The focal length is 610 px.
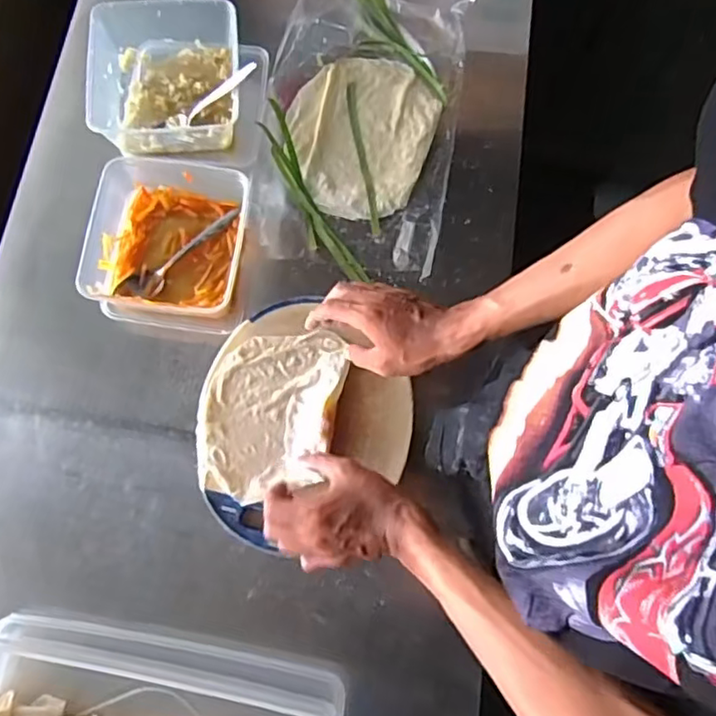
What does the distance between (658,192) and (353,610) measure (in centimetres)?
47.0

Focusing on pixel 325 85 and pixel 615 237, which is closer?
pixel 615 237

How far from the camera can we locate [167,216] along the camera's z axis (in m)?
0.698

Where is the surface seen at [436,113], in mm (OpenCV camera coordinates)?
(96, -303, 736)

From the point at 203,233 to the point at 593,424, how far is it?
1.578 feet

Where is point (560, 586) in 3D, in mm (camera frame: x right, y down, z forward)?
(104, 117, 334)

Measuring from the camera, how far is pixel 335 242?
70.0cm

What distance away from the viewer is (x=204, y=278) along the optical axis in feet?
2.230

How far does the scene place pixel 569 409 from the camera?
1.336 feet

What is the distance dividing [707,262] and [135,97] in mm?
667

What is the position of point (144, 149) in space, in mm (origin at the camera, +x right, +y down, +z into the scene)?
(-258, -253, 701)

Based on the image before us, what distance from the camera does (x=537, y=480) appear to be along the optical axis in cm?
40.7

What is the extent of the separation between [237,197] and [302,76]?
0.189m

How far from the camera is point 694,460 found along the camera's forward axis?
0.303 meters

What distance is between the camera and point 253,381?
656 mm

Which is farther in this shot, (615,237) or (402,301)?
(402,301)

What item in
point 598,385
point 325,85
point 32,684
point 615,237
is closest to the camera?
point 598,385

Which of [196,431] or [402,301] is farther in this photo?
[196,431]

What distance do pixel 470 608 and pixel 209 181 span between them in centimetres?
51.1

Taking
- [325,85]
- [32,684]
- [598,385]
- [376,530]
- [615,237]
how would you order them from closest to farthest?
[598,385] < [615,237] < [376,530] < [32,684] < [325,85]

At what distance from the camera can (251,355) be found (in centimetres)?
66.1

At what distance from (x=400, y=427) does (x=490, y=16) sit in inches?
27.94

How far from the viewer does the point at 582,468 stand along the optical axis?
0.380 m
